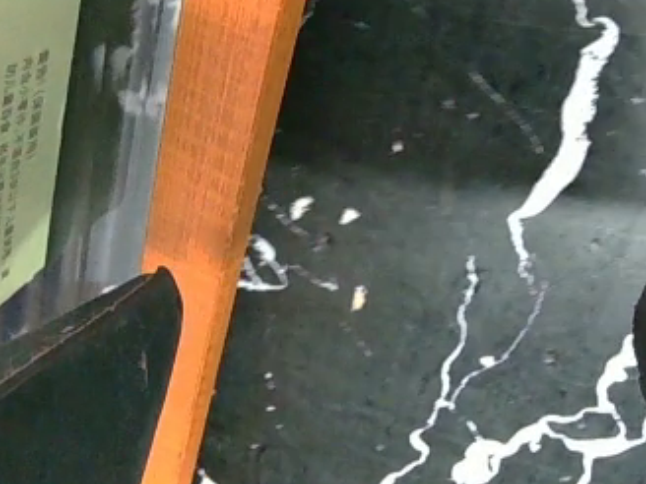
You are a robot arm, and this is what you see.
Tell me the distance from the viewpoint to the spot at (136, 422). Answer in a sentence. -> The camera sees the spot at (136, 422) at a depth of 13.6 centimetres.
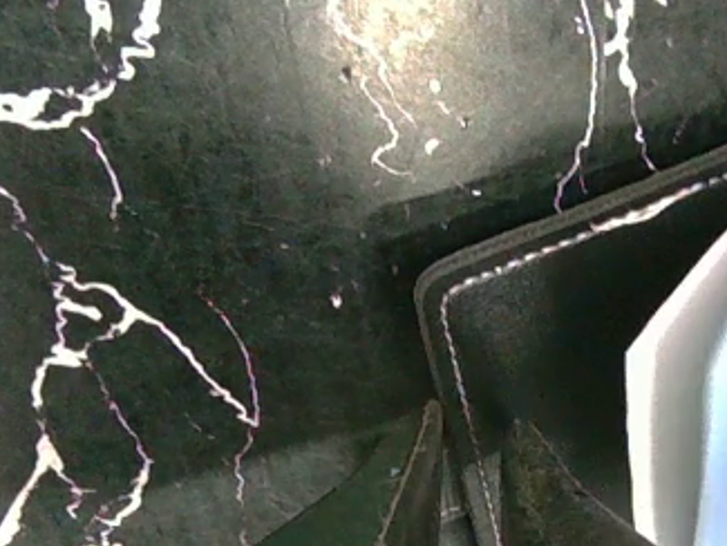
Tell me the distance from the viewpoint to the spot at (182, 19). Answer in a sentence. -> The camera sees the spot at (182, 19) at a depth of 11.8 centimetres.
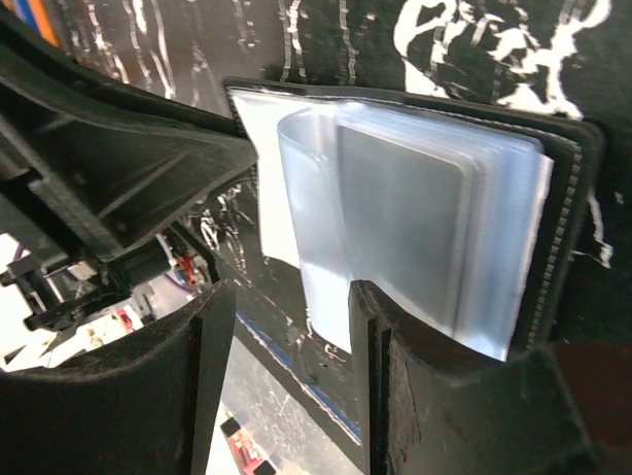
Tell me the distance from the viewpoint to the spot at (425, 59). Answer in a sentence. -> The camera sees the spot at (425, 59) at a depth of 12.0 centimetres.
